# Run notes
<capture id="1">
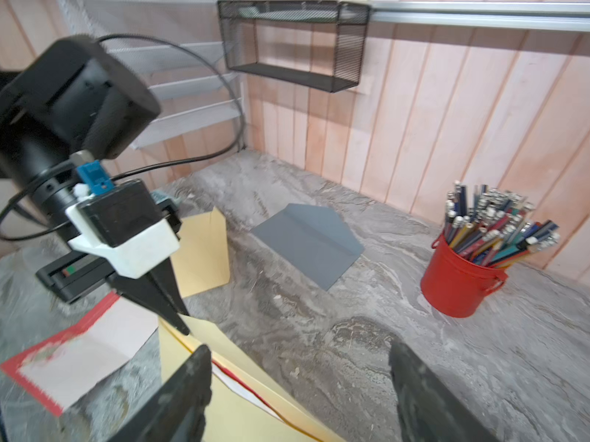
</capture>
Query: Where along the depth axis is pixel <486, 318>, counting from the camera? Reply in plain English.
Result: The camera is separated from pixel <486, 318> by 40.3 cm.
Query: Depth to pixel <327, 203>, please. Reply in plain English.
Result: Pixel <327, 203> lies at roughly 64.6 cm from the camera.
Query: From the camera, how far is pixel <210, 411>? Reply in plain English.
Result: Pixel <210, 411> is at a depth of 21.5 cm.
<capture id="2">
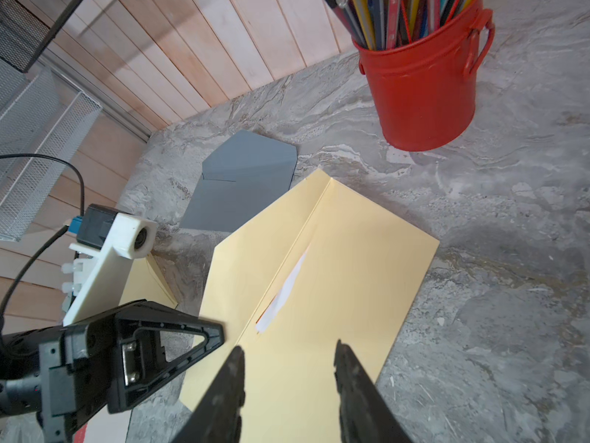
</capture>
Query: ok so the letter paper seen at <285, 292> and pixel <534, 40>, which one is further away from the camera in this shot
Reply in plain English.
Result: Of the letter paper seen at <285, 292> and pixel <534, 40>, the more distant from the viewpoint is pixel <534, 40>.
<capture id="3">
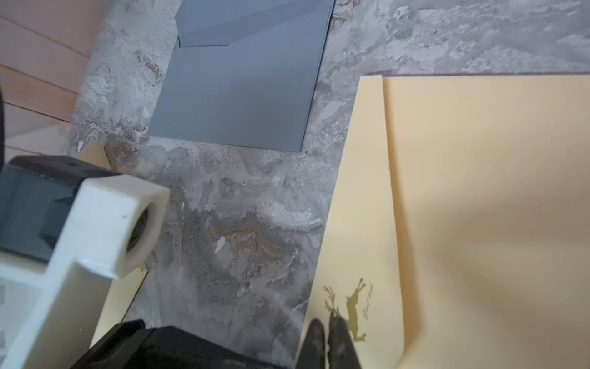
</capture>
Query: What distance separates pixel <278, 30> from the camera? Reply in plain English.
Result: The camera is separated from pixel <278, 30> by 23.7 cm.
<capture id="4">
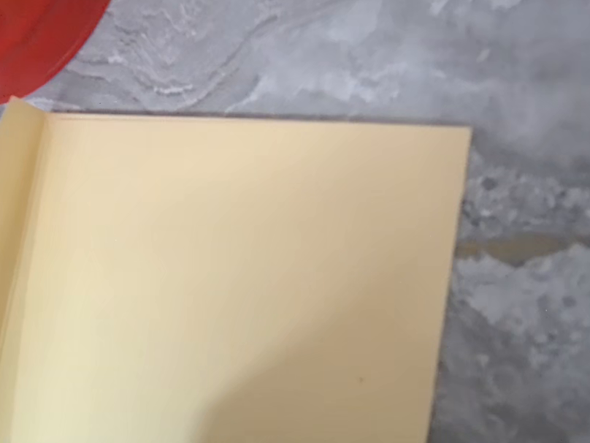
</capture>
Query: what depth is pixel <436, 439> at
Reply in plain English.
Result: From the lens, pixel <436, 439> is about 9.5 cm away.
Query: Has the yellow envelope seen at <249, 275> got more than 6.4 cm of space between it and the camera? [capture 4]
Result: yes
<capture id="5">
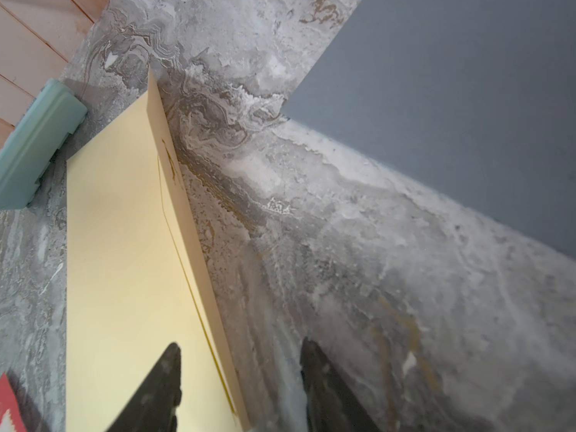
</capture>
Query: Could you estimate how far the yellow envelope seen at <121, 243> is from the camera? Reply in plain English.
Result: The yellow envelope seen at <121, 243> has a depth from the camera of 15.2 cm.
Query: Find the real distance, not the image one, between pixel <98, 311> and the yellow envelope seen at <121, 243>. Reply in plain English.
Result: distance from pixel <98, 311> to the yellow envelope seen at <121, 243> is roughly 4.0 cm
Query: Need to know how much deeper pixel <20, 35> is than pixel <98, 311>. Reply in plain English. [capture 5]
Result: Pixel <20, 35> is more remote from the camera than pixel <98, 311> by 13.7 cm.
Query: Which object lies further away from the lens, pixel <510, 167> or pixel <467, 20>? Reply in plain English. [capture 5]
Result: As for pixel <510, 167> and pixel <467, 20>, the farther away is pixel <467, 20>.
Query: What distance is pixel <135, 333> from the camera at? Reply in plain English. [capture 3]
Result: The range from the camera to pixel <135, 333> is 14.9 cm.
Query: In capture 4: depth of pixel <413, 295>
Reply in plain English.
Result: The image puts pixel <413, 295> at a depth of 10.0 cm.
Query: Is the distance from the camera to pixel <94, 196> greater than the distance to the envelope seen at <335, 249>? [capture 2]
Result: yes
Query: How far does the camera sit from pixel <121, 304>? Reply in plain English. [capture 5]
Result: The image puts pixel <121, 304> at a depth of 13.6 cm.
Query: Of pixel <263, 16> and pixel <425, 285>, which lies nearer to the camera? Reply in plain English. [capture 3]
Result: Comparing pixel <263, 16> and pixel <425, 285>, the smaller distance from the camera belongs to pixel <425, 285>.
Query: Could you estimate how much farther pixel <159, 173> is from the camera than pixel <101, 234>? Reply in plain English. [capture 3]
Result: The depth of pixel <159, 173> exceeds that of pixel <101, 234> by 20.7 cm.
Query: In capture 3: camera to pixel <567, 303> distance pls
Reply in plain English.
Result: The camera sees pixel <567, 303> at a depth of 9.8 cm.
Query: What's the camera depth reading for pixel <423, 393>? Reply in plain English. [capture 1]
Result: The distance between the camera and pixel <423, 393> comes out to 7.0 cm.
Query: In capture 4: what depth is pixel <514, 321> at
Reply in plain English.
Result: Pixel <514, 321> is at a depth of 9.5 cm.
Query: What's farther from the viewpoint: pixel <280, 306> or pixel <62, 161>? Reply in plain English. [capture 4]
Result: For pixel <280, 306> versus pixel <62, 161>, the deeper object is pixel <62, 161>.
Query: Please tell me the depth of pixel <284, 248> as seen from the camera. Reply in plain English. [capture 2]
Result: The distance from the camera to pixel <284, 248> is 21.9 cm.
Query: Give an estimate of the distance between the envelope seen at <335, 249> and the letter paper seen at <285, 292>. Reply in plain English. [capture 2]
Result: As the crow flies, the envelope seen at <335, 249> to the letter paper seen at <285, 292> is 5.6 cm.
